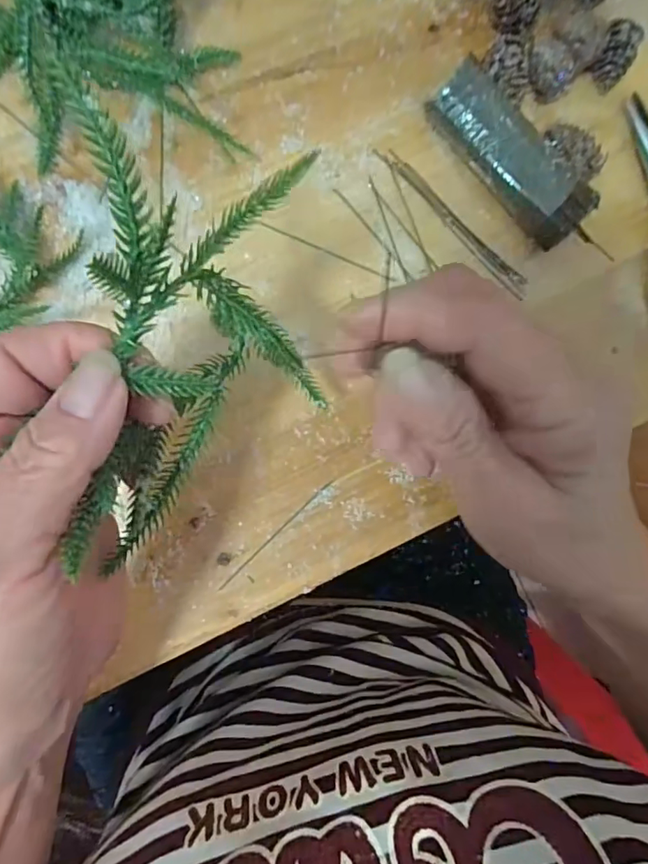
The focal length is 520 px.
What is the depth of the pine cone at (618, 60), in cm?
29.5
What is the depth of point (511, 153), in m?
0.272
